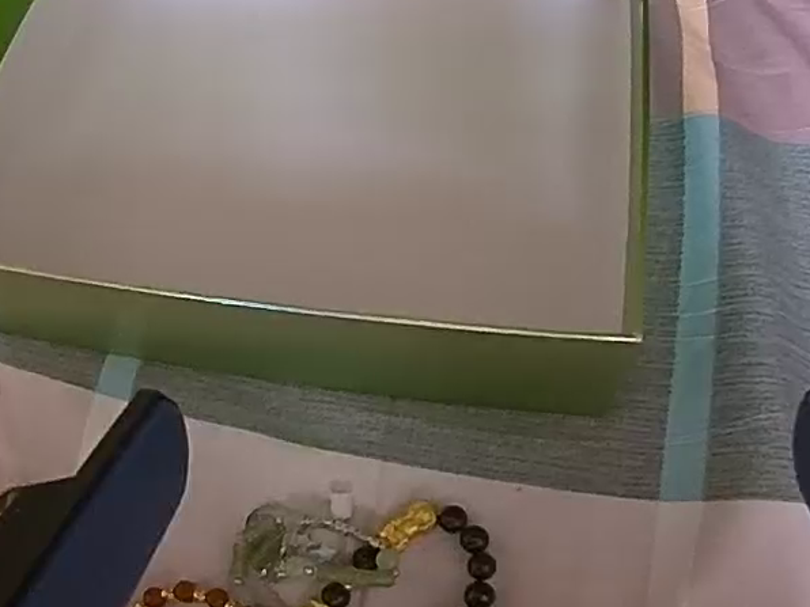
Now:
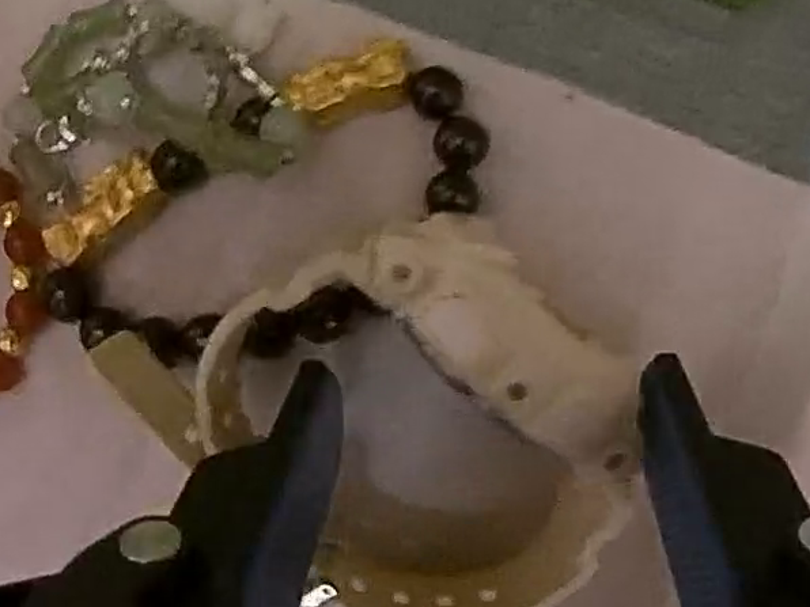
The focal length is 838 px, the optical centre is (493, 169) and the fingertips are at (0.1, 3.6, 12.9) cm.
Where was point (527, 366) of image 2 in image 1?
out of view
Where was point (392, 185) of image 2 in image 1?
[442, 570]
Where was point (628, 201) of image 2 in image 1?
[562, 541]
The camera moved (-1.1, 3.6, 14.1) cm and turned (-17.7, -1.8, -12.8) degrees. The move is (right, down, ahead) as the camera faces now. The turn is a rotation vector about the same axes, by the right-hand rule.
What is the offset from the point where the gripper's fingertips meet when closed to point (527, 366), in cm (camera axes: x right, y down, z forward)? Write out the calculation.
Match in image 1: out of view, so can't triangulate
Estimated depth ≈ 10.9 cm
Right of the camera = (x − centre x) × depth ÷ focal length = (527 − 493) × 10.9 ÷ 838 = 0.4 cm
Down from the camera = (y − centre y) × depth ÷ focal length = (366 − 169) × 10.9 ÷ 838 = 2.6 cm
From the fingertips = (right, down, depth) − fingertips = (0.4, 2.6, 10.9) − (0.1, 3.6, 12.9) = (0.3, -1.0, -2.0) cm
Between the fingers? maybe
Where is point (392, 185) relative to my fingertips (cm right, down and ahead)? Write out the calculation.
Match in image 1: (442, 570)
Lens distortion: too large to triangulate
Estimated depth ≈ 14.7 cm
Right of the camera = (x − centre x) × depth ÷ focal length = (392 − 493) × 14.7 ÷ 838 = -1.8 cm
Down from the camera = (y − centre y) × depth ÷ focal length = (185 − 169) × 14.7 ÷ 838 = 0.3 cm
From the fingertips = (right, down, depth) − fingertips = (-1.8, 0.3, 14.7) − (0.1, 3.6, 12.9) = (-1.9, -3.3, 1.8) cm
Between the fingers? no
